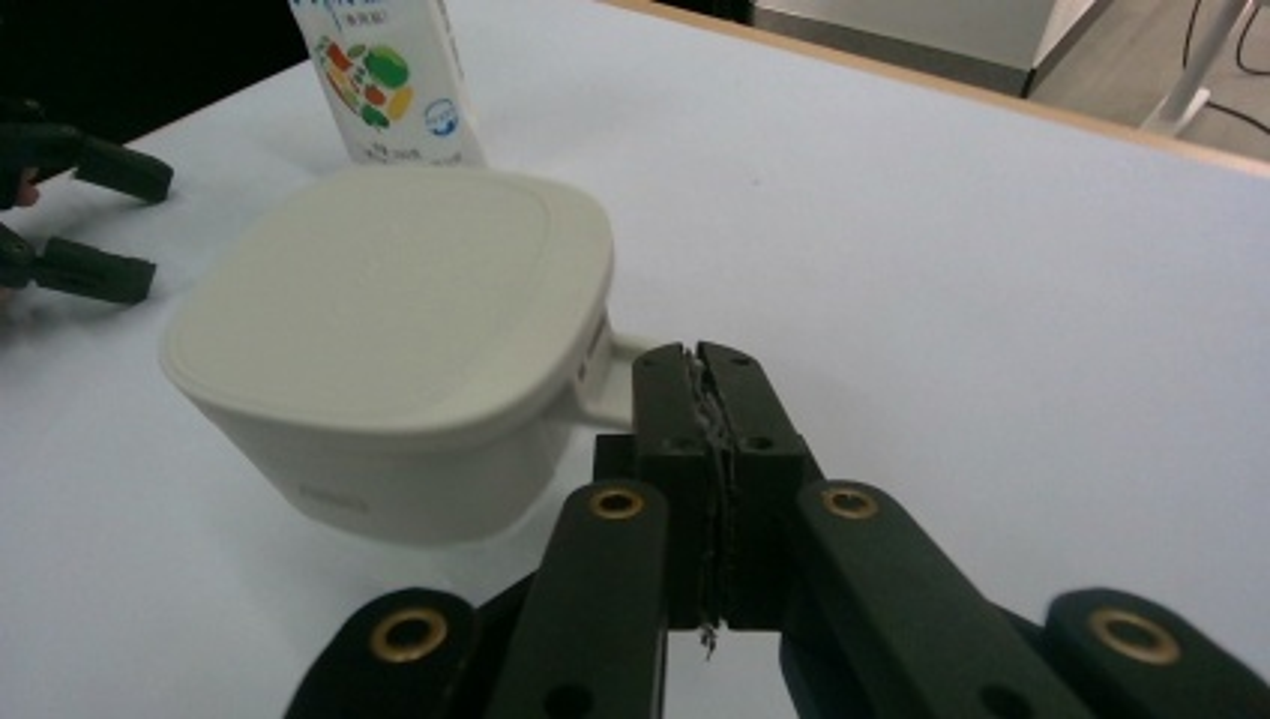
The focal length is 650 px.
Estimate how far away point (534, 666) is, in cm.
5.0
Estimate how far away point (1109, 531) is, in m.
0.20
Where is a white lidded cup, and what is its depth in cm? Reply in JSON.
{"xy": [396, 346], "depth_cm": 12.5}
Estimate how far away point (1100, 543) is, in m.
0.20
